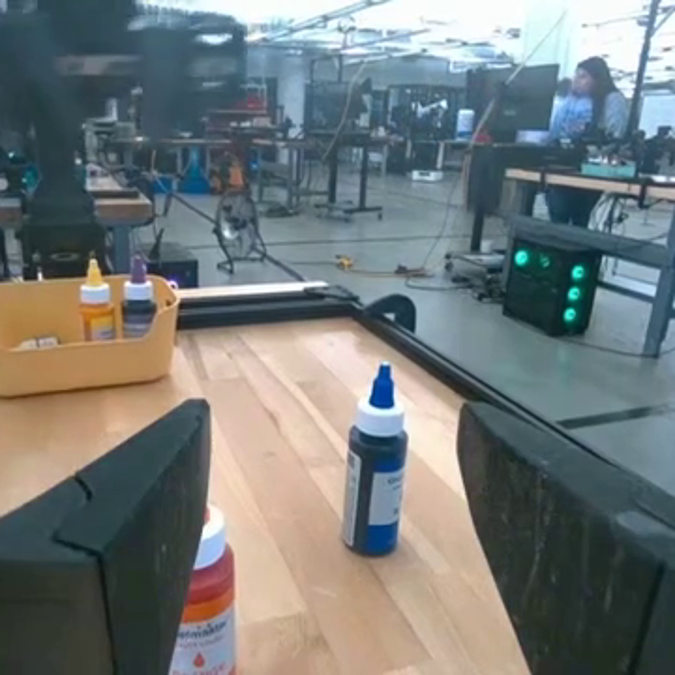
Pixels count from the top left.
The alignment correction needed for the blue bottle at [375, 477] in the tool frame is 5 centimetres to the right and 15 centimetres down.
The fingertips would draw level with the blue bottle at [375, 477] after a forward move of 21 centimetres.
